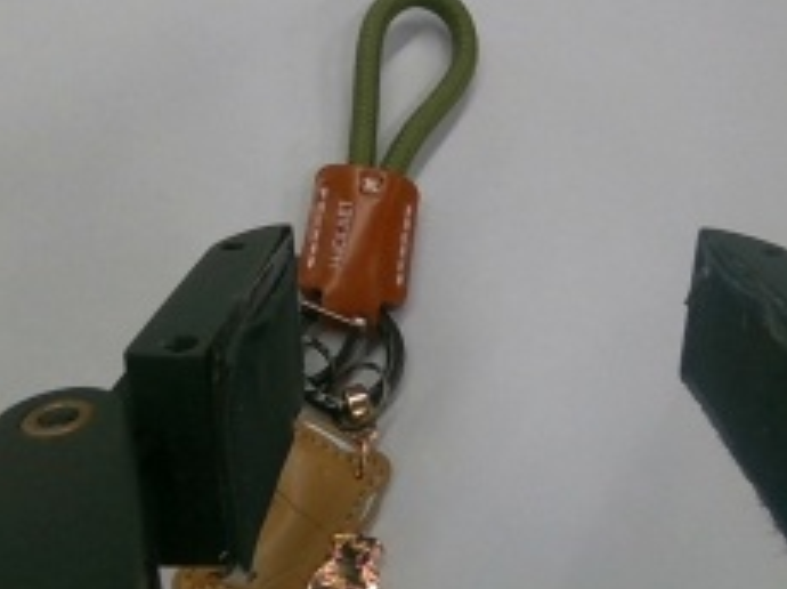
<question>The tag @ (354, 261) — how wide is it in reality? Measure in inches. Leave out the unit.</question>
<answer>0.9</answer>
<question>Report the depth value at the tag @ (354, 261). Measure in inches. Leave out the unit.</question>
<answer>6.6</answer>
